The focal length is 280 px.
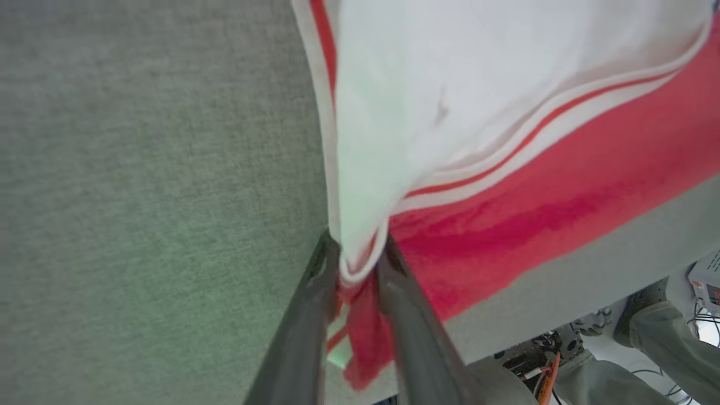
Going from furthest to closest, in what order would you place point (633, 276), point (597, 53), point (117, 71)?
1. point (633, 276)
2. point (597, 53)
3. point (117, 71)

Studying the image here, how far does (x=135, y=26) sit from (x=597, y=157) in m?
0.169

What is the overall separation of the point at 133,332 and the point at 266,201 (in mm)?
70

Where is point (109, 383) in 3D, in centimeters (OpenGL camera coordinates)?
(-9.8, -7.4, -10.2)

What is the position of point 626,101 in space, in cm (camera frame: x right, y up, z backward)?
(11.1, 3.9, -11.1)

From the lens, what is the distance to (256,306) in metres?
0.102

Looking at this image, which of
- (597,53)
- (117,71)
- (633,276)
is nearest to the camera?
(117,71)

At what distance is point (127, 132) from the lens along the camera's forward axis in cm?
7.5

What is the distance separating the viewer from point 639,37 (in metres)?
0.101

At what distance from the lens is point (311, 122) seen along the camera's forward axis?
0.083 meters

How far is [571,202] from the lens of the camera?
4.77 inches

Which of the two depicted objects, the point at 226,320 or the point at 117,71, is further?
the point at 226,320

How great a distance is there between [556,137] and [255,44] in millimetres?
113

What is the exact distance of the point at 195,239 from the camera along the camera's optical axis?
88 mm

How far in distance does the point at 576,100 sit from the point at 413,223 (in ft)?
0.262

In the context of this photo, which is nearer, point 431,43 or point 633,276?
point 431,43

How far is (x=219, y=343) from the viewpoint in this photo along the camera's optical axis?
0.105 m

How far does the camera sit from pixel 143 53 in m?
0.070

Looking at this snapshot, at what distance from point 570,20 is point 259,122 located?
108 mm

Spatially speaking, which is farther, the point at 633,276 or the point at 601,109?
the point at 633,276

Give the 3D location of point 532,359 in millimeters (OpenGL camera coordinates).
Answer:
(351, -336, -553)

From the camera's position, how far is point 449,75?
0.279ft

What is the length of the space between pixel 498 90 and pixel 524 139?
0.024 m
